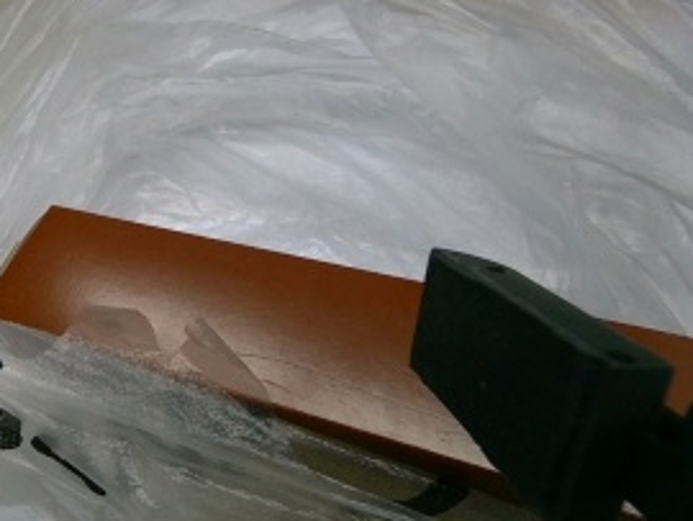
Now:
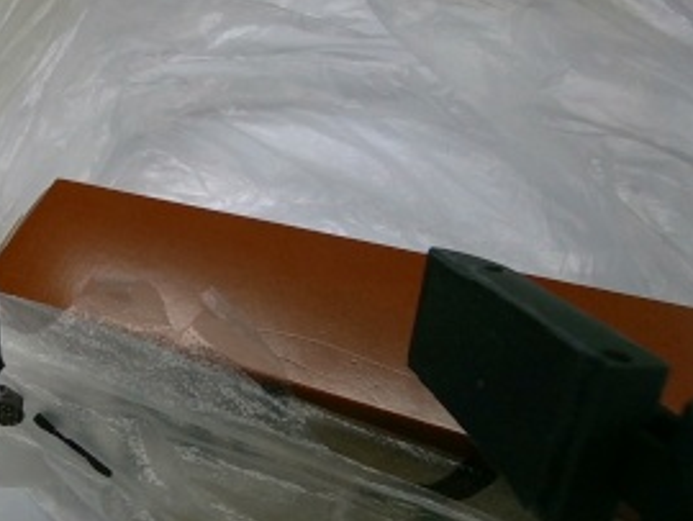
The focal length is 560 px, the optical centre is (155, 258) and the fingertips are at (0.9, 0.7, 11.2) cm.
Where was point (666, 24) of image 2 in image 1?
[625, 59]
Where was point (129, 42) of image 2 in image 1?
[121, 67]
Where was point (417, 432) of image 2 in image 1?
[394, 451]
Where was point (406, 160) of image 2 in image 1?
[391, 178]
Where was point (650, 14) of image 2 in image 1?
[611, 49]
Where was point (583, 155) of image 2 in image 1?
[556, 178]
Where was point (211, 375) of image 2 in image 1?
[199, 399]
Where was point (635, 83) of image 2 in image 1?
[601, 111]
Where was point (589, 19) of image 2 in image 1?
[556, 50]
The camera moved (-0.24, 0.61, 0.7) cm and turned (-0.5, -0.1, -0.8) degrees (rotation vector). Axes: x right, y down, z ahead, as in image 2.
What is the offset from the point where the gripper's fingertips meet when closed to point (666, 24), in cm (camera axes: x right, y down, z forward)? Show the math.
Same point in image 1: (625, 59)
Lens distortion: small
Without the rotation = (625, 59) rotated by (0.5, 0.1, 0.8) degrees = (631, 60)
Parallax in y = 60 - 24 = 36 px
Pixels from centre = 60 - 258 = -198 px
Depth = (focal length × move down - pixels from centre × move ahead) / parallax = (560 × 0.61 - (-198) × 0.7) / 36 = (341.6 - (-138.6)) / 36 = 480.2 / 36 = 13.3 cm
Right of the camera = (x - centre x) × depth / focal length = (666 - 155) × 13.3 / 560 = 12.1 cm
Down from the camera = (y - centre y) × depth / focal length = (24 - 258) × 13.3 / 560 = -5.6 cm
Offset = (right, down, depth) - fingertips = (12.1, -5.6, 13.3) - (0.9, 0.7, 11.2) = (11.2, -6.3, 2.1) cm
Would the fingertips close on that exact spot? no
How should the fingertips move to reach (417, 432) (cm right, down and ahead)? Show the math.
Same point in image 1: (394, 451)
Lens distortion: small
Without the rotation = (394, 451) rotated by (0.5, 0.1, 0.8) degrees = (392, 449)
Parallax in x = 392 - 417 = -25 px
Pixels from centre = 392 - 155 = 237 px
Depth = (focal length × move right - pixels from centre × move ahead) / parallax = (560 × (-0.24) - 237 × 0.7) / (-25) = (-134.4 - 165.9) / (-25) = -300.3 / (-25) = 12.0 cm
Right of the camera = (x - centre x) × depth / focal length = (417 - 155) × 12.0 / 560 = 5.6 cm
Down from the camera = (y - centre y) × depth / focal length = (432 - 258) × 12.0 / 560 = 3.7 cm
Offset = (right, down, depth) - fingertips = (5.6, 3.7, 12.0) - (0.9, 0.7, 11.2) = (4.7, 3.0, 0.8) cm
Would the fingertips close on that exact spot? no
